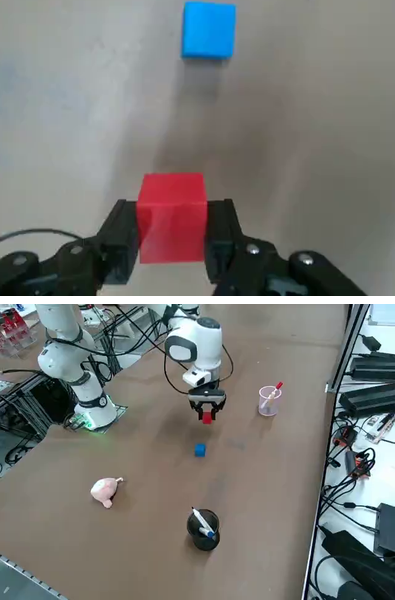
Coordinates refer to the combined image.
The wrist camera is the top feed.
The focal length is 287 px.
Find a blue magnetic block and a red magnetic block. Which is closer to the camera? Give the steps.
Blue magnetic block: pixel (207, 30), depth ≈ 19.5 cm
Red magnetic block: pixel (171, 217), depth ≈ 12.7 cm
Depths: 12.7 < 19.5
Answer: red magnetic block
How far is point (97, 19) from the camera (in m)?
0.219
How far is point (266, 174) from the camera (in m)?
0.250
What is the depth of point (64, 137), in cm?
22.9
